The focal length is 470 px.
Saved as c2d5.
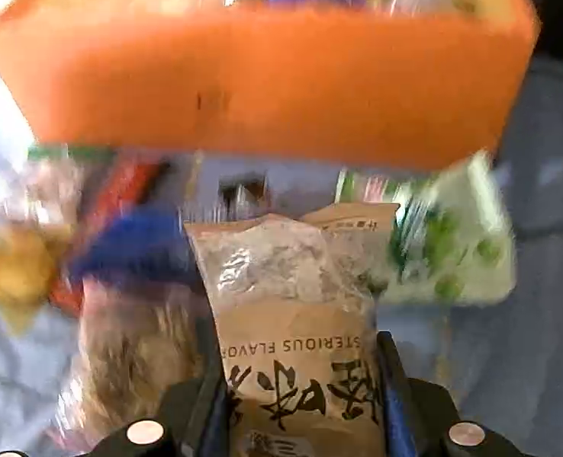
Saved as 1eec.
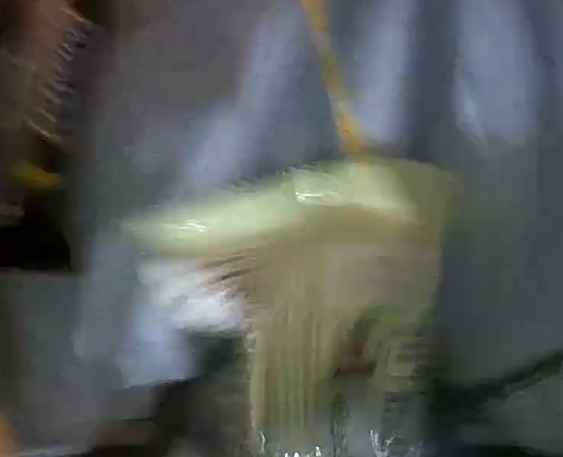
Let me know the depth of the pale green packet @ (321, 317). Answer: Around 100 millimetres.
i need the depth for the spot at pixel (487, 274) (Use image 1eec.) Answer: Around 119 millimetres.
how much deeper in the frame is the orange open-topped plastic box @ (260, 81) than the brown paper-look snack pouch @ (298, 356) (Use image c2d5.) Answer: Something like 143 millimetres.
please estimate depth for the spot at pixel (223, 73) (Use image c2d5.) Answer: Around 245 millimetres.
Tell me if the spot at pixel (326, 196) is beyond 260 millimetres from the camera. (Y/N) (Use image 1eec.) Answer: N
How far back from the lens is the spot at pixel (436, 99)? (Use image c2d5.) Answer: Roughly 236 millimetres from the viewpoint.
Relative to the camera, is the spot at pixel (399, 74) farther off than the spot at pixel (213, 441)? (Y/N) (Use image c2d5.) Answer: Y
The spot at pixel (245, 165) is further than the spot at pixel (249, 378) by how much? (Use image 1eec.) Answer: It's 27 millimetres deeper.
